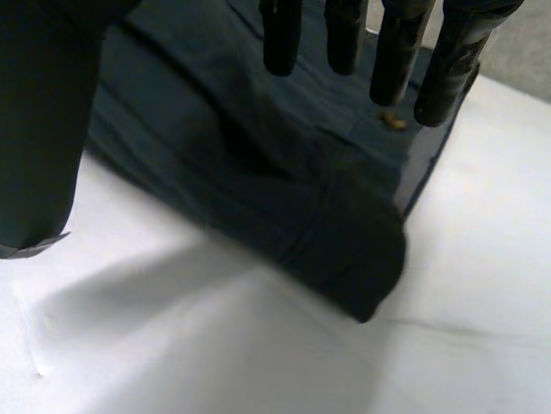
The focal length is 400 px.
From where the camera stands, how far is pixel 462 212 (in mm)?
234

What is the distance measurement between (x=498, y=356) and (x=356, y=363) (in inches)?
2.42

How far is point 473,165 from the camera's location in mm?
289

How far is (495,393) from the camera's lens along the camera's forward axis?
0.140 metres

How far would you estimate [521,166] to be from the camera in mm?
313

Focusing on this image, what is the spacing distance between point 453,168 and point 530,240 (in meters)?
0.070

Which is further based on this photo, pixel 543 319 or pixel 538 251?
pixel 538 251

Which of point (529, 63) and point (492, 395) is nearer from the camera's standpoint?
point (492, 395)

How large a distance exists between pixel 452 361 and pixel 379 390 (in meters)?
0.036

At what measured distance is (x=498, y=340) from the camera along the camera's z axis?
6.32 inches

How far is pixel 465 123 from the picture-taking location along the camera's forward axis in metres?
0.359

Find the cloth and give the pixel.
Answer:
(280,176)

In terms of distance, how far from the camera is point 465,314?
0.168 meters

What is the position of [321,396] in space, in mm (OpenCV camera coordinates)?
(15, 60, 125)

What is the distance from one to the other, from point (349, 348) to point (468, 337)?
0.176 ft

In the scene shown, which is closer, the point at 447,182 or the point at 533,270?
the point at 533,270

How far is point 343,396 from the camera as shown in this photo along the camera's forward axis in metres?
0.126

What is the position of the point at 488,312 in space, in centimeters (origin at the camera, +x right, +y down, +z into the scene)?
(9.3, 4.6, 17.2)
